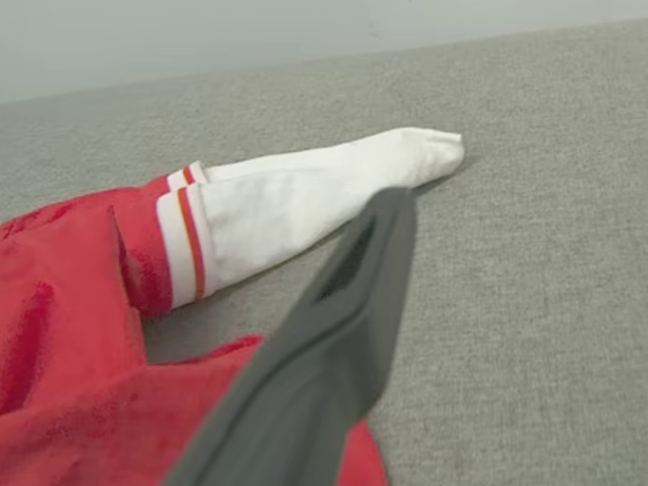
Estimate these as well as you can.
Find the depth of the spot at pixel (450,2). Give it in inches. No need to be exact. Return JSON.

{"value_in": 22}

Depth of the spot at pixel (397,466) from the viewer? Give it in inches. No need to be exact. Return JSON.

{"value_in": 9}

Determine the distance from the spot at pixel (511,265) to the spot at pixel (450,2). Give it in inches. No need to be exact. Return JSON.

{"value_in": 15}

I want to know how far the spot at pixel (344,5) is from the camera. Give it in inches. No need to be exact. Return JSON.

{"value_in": 23}

